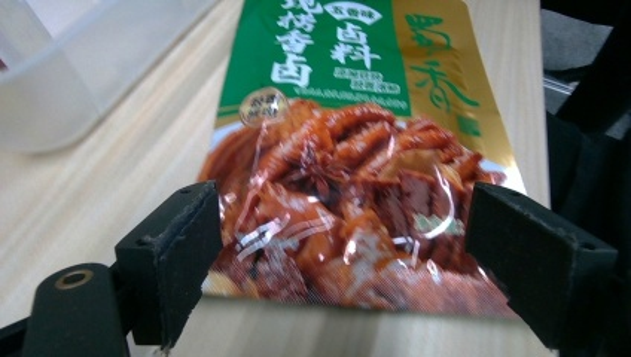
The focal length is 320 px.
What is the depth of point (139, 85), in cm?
17.7
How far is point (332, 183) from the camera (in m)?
0.150
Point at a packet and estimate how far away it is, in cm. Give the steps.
Location: (360, 137)
Opposite edges: (213, 142), (514, 160)
Size in the image = √((514 − 213)² + (160 − 142)²) = 302 px
Real size ≈ 16.0 cm
Distance = focal length × real size ÷ size in the image = 320 × 16.0 ÷ 302 = 17.0 cm
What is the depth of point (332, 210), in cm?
14.4
